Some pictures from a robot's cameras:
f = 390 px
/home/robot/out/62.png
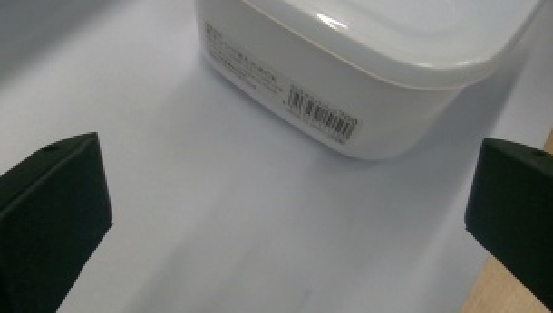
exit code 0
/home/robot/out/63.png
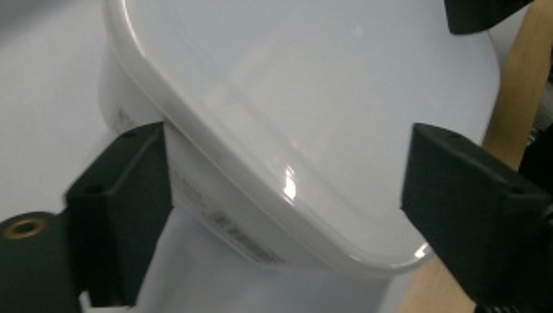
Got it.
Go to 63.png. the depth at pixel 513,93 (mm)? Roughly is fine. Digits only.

265

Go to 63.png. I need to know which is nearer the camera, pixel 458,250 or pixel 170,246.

pixel 458,250

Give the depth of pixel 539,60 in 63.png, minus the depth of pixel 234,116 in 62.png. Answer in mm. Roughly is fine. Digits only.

131

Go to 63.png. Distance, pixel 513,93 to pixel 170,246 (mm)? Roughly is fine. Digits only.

243

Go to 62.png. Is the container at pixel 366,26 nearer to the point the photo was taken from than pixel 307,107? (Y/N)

Y

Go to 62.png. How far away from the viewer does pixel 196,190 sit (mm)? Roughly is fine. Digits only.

147

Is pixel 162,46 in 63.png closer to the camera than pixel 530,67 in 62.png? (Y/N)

Y

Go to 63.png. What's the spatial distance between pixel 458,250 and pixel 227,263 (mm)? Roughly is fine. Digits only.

88

